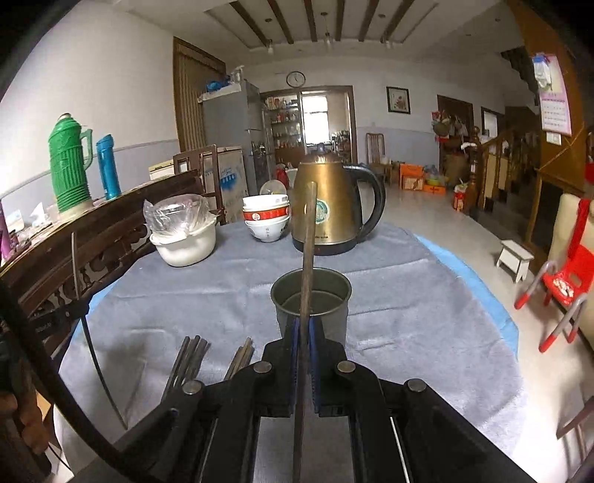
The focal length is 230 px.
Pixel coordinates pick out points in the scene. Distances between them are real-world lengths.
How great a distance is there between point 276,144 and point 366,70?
244.4 cm

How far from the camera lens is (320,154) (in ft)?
1.431

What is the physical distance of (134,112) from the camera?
4.145 ft

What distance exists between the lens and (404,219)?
2329 mm

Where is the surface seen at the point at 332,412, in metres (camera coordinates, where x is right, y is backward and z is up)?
(0.011, -0.065, -0.051)

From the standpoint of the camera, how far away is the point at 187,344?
0.291 meters

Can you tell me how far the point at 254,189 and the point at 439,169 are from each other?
383.7 cm

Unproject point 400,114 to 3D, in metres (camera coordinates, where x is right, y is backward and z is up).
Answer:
(1.976, -3.521, 2.923)

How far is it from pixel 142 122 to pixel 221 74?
2.220 metres

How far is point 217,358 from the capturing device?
0.888 ft

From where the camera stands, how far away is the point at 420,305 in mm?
324

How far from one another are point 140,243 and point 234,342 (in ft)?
1.856

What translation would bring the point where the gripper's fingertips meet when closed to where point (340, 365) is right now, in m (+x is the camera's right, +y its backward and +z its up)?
(0.014, 0.051, -0.002)

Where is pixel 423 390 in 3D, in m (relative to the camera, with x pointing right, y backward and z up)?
(0.042, -0.061, -0.044)

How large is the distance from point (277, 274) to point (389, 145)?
4535 mm

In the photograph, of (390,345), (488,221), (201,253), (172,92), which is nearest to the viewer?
(390,345)

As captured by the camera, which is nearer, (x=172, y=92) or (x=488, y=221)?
(x=172, y=92)

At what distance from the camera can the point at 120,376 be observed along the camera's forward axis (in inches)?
8.83

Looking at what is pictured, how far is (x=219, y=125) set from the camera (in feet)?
7.904

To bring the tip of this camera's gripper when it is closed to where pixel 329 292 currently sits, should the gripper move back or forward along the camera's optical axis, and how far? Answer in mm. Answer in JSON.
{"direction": "forward", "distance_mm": 128}

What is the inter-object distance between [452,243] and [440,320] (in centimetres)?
192.1

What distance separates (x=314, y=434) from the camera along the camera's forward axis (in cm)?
17.8

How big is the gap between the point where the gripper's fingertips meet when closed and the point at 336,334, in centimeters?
10.6

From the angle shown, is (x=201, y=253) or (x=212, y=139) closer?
(x=201, y=253)

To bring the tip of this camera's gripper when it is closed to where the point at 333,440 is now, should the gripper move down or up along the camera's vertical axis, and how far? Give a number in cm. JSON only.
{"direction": "down", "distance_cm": 13.6}

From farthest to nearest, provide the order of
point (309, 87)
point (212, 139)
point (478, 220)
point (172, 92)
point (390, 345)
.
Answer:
point (309, 87)
point (212, 139)
point (478, 220)
point (172, 92)
point (390, 345)

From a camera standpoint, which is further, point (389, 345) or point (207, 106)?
point (207, 106)
